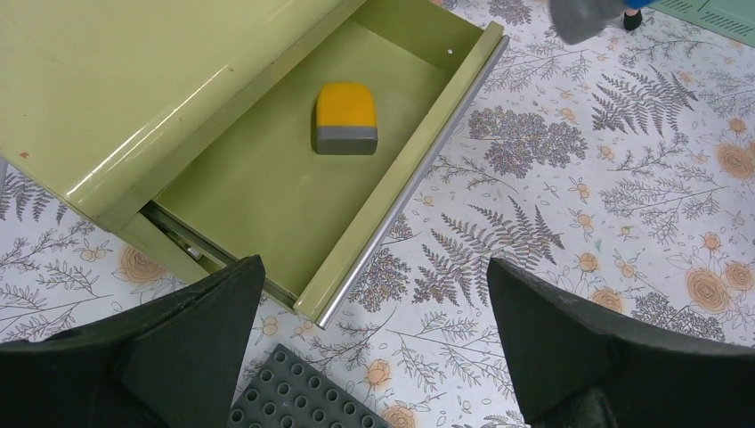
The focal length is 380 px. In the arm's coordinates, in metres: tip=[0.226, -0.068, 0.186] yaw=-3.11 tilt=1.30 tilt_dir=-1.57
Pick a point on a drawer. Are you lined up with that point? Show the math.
Drawer: pixel (268, 200)
Spot straight below the gripper: (354, 332)
Gap right in the picture ≈ -0.065 m
Gap up in the picture ≈ 0.075 m
Picture right, in the arm's axes = (cos(yaw), sin(yaw)) = (cos(-3.11), sin(-3.11)) = (-1.000, -0.032)
Picture up, in the arm's axes = (-sin(yaw), cos(yaw)) = (0.032, -1.000)
Move = gap right * picture right + gap up * picture up = -0.065 * (-1.000, -0.032) + 0.075 * (0.032, -1.000) = (0.067, -0.073) m
New position = tip + move = (0.226, -0.068) + (0.067, -0.073) = (0.293, -0.141) m
Distance to move = sqrt(0.067^2 + (-0.073)^2) = 0.099 m
Lined up (within 0.02 m)? 0.099 >= 0.02, so no
